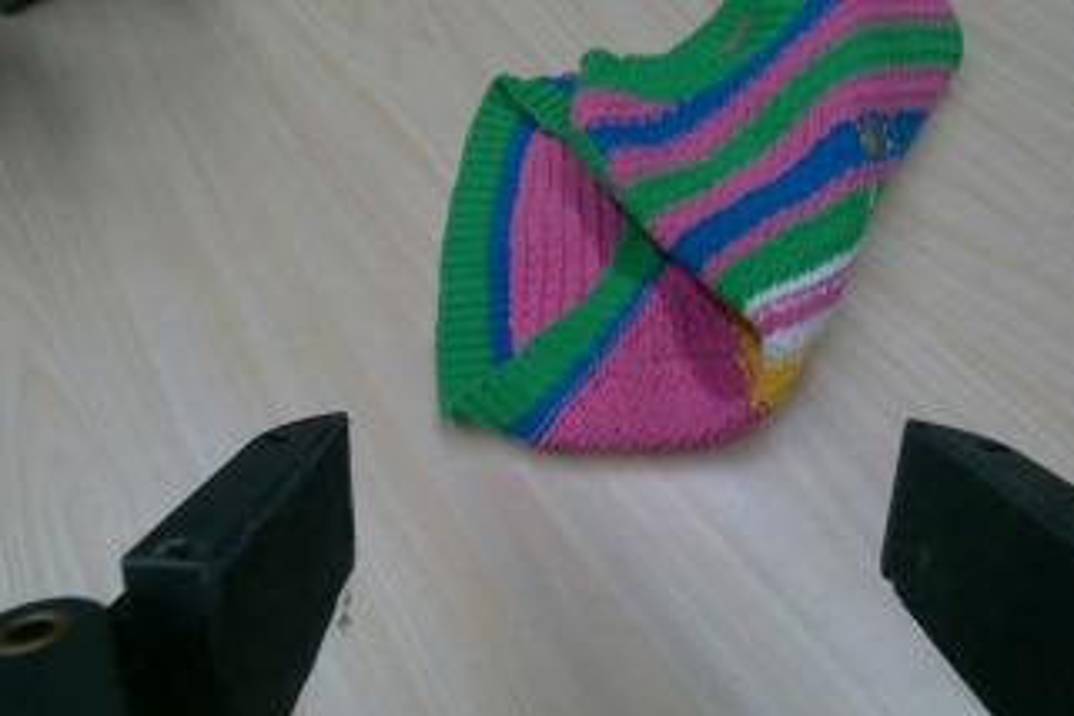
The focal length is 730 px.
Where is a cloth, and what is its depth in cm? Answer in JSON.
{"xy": [677, 235], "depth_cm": 21.5}
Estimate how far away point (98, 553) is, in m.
0.211
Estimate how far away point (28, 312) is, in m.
0.255
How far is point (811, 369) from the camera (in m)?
0.225
